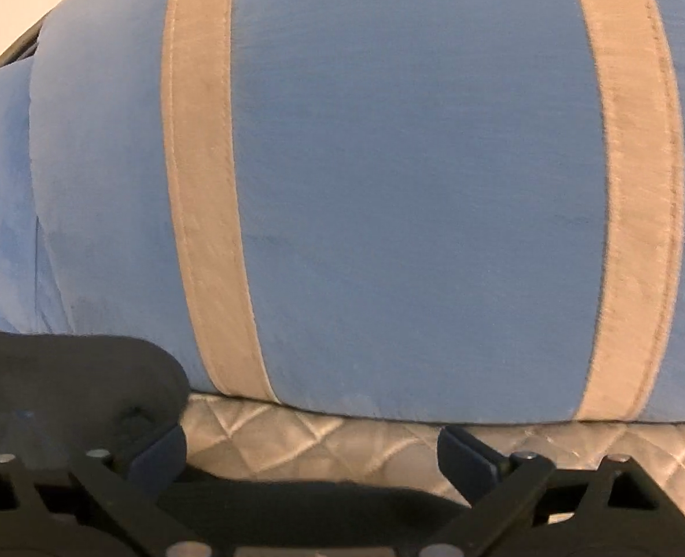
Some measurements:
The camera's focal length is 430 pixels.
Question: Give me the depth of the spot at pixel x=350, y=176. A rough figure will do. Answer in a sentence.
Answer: I'd say 19 cm.

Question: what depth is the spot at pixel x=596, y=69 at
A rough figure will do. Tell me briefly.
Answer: 15 cm.

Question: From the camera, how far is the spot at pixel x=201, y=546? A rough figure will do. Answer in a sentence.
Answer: The spot at pixel x=201, y=546 sits about 5 cm away.

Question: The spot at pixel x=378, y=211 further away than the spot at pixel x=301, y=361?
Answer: no

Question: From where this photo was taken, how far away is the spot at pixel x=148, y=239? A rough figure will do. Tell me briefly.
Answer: 23 cm.

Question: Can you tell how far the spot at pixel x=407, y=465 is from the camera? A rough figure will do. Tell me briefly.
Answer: Close to 22 cm.

